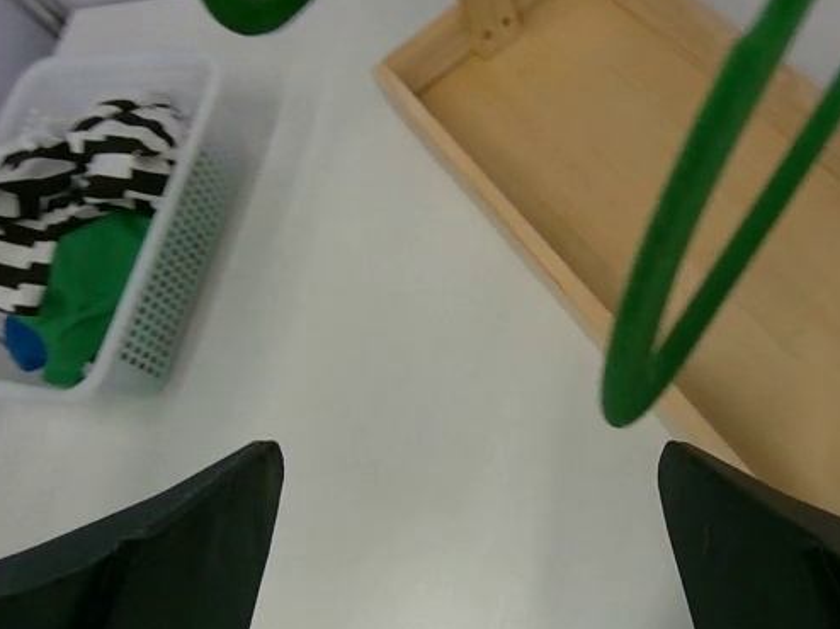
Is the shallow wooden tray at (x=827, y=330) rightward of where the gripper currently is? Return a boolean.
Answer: true
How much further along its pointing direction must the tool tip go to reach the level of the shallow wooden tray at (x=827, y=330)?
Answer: 0.239 metres
